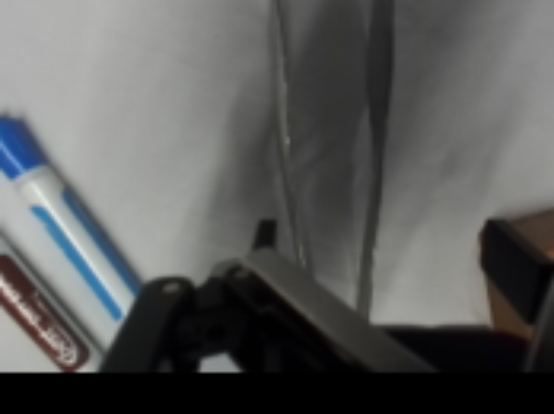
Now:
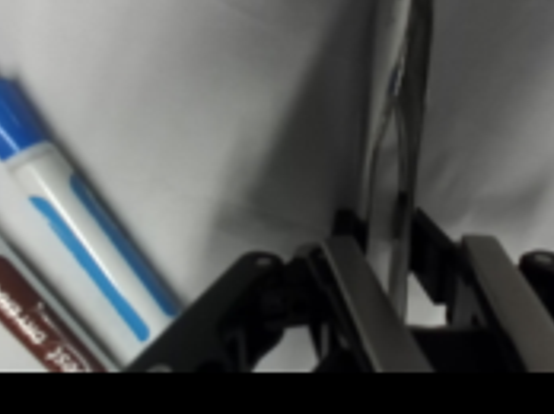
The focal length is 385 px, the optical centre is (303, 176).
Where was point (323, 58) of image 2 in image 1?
[255, 99]
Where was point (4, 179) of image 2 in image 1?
[11, 193]
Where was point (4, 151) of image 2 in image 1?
[13, 172]
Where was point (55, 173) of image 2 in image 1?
[51, 188]
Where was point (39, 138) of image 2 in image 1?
[39, 162]
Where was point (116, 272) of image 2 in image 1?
[97, 264]
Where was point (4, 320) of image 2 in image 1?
[7, 306]
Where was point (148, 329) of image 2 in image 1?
[122, 310]
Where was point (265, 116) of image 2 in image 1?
[213, 142]
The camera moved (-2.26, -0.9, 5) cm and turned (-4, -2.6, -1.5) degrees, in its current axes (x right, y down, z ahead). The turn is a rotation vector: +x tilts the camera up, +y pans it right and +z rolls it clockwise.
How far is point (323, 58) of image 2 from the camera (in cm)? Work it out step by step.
In image 1: (255, 99)
Lens distortion: small
Corrected for the turn = (255, 99) rotated by (4, 2.6, 1.5) degrees = (274, 70)
Shift in x = 274 - 323 = -49 px
Pixels from centre = 274 - 303 = -29 px
Depth = (focal length · move right - pixels from centre · move ahead) / shift = (385 · (-2.26) - (-29) · 5) / (-49) = (-870.1 - (-145)) / (-49) = -725.1 / (-49) = 14.8 cm
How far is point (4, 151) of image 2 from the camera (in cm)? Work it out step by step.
In image 1: (13, 172)
Lens distortion: small
Corrected for the turn = (13, 172) rotated by (4, 2.6, 1.5) degrees = (39, 138)
Shift in x = 39 - 4 = 35 px
Pixels from centre = 39 - 303 = -264 px
Depth = (focal length · move right - pixels from centre · move ahead) / shift = (385 · (-2.26) - (-264) · 5) / 35 = (-870.1 - (-1320)) / 35 = 449.9 / 35 = 12.9 cm
